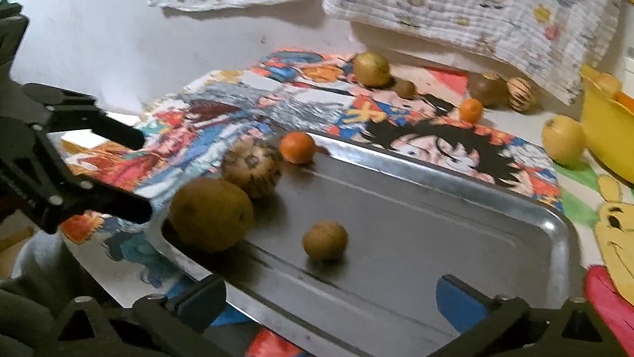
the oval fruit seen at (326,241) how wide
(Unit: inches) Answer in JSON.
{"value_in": 1.2}
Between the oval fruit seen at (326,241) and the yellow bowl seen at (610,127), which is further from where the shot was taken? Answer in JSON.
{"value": "yellow bowl"}
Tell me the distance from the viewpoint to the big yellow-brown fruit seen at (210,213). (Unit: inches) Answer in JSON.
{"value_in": 7.7}
